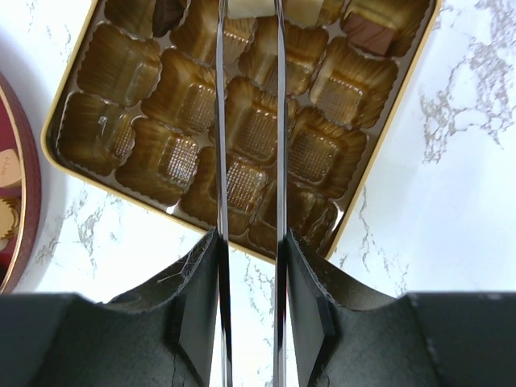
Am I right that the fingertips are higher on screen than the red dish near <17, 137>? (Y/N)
N.

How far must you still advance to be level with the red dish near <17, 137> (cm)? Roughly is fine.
About 9 cm.

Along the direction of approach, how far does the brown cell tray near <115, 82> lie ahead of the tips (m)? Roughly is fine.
Estimated 0.12 m.

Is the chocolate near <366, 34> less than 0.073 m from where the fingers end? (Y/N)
N

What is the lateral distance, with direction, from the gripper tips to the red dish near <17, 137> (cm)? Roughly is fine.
Just about 16 cm left.

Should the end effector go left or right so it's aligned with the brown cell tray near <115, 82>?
Left, I think.

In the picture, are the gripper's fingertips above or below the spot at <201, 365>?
The gripper's fingertips appear above the spot at <201, 365> in the picture.

